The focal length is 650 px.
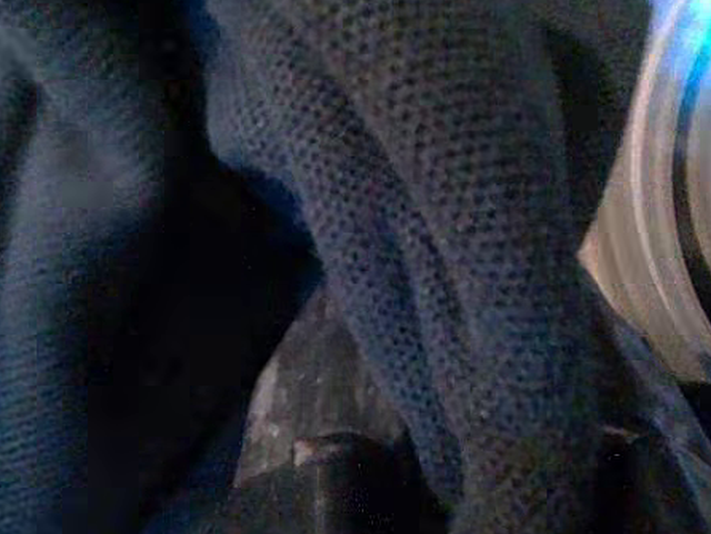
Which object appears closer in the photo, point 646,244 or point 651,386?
point 651,386

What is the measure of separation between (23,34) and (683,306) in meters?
0.498

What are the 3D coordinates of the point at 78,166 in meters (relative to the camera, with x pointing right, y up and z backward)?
(-0.031, 0.011, -0.071)

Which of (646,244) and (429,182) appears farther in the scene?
(646,244)

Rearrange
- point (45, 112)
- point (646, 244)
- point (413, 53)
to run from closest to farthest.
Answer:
point (413, 53) → point (45, 112) → point (646, 244)

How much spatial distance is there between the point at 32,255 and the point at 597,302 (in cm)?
6.3

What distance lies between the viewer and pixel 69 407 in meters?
0.069

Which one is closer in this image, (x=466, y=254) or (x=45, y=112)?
(x=466, y=254)

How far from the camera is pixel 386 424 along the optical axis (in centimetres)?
6.2

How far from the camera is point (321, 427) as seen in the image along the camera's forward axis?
0.062 meters

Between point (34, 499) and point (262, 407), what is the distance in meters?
0.027

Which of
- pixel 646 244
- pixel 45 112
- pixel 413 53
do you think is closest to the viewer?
pixel 413 53

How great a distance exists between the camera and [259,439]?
66 mm

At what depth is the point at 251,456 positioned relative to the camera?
0.213 feet

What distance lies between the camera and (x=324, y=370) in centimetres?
6.7

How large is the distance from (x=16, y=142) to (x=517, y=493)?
0.070 m

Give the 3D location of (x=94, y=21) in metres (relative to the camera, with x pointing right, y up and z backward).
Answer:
(-0.027, 0.026, -0.065)

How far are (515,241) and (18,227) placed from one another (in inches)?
2.15

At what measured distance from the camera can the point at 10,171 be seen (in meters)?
0.078

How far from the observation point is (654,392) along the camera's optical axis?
0.067m

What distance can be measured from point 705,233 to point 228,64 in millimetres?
480

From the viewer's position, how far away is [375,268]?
0.058 meters

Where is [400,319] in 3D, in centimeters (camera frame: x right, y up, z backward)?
(0.4, -0.5, -5.9)
